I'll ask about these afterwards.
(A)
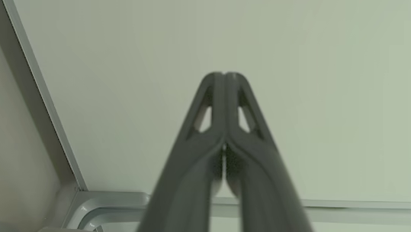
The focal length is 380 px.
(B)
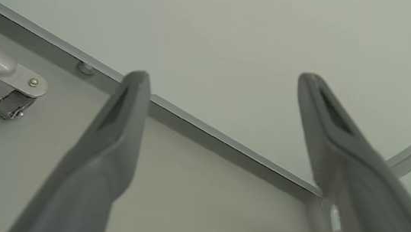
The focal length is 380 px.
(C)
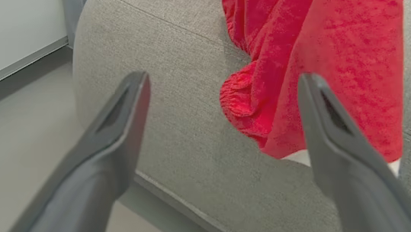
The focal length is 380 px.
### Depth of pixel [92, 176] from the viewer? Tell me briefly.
Somewhere near 0.077 meters.

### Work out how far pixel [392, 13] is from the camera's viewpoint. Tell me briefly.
Estimated at 0.187 meters.

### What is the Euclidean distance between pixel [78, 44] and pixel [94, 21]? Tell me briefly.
0.045 meters

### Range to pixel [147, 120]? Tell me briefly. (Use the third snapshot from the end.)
Pixel [147, 120] sits about 0.809 meters away.

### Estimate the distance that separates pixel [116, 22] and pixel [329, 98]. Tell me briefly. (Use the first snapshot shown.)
About 0.429 meters apart.

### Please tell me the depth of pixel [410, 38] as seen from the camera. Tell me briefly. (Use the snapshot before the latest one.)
Around 0.654 meters.

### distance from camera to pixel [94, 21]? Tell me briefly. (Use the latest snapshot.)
Looks like 0.428 meters.

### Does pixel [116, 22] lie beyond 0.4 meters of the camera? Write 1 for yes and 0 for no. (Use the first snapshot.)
1

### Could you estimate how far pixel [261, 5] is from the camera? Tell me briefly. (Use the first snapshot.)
It's about 0.606 meters away.

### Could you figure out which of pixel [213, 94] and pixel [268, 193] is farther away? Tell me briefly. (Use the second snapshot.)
Pixel [268, 193] sits farther back.

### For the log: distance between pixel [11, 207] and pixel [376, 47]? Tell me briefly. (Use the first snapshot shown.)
Around 0.798 meters.

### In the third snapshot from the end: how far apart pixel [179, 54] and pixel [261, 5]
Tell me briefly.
Estimated: 0.181 meters.

